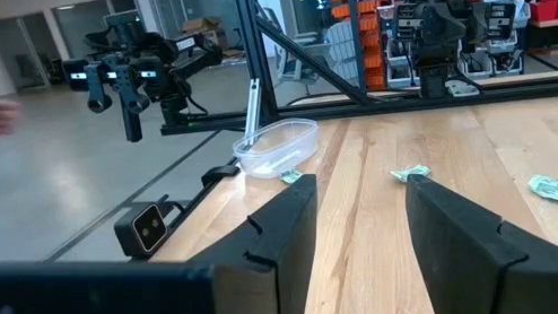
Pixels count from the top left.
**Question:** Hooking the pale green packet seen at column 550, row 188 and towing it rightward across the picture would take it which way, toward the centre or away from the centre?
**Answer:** Away from the centre.

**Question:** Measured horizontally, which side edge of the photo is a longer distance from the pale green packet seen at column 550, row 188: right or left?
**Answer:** Left.

